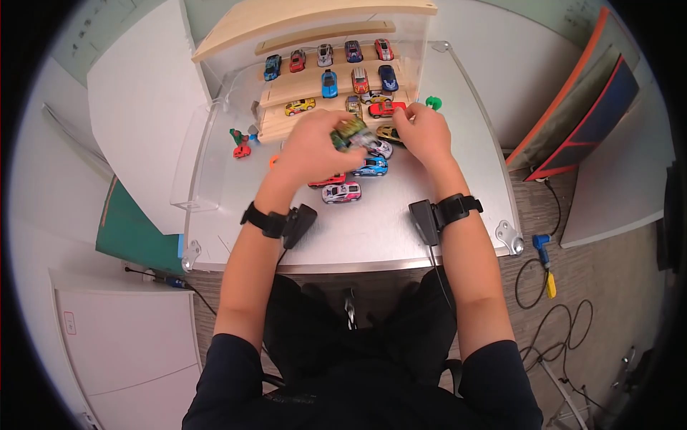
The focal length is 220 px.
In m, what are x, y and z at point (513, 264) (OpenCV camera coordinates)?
(0.939, 0.271, 0.936)

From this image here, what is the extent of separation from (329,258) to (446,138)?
26.8 centimetres

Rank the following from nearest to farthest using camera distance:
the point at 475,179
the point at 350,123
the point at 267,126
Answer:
the point at 350,123 → the point at 475,179 → the point at 267,126

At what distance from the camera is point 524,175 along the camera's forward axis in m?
1.033

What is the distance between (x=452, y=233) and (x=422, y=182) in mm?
118

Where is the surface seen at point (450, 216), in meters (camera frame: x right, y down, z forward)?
(0.152, 0.001, 0.292)

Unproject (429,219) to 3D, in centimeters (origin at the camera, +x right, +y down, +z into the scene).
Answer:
(12.4, 0.4, 30.7)

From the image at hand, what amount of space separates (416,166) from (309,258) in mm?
250

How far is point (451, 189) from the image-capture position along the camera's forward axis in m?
0.292

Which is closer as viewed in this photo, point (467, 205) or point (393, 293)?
point (467, 205)

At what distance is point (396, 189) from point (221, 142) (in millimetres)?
421

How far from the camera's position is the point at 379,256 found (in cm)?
34.5

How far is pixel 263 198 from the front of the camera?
274 mm

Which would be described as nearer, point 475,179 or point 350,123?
point 350,123

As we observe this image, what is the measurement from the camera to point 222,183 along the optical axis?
0.422m

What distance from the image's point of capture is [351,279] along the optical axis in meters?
1.013

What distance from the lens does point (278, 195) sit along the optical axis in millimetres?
274

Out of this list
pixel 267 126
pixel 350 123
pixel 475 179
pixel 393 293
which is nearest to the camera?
pixel 350 123

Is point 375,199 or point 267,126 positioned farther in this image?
point 267,126

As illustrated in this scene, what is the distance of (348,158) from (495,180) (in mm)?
293

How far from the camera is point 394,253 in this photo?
342mm

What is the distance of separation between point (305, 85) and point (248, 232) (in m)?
0.325

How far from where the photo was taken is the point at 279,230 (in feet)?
0.934
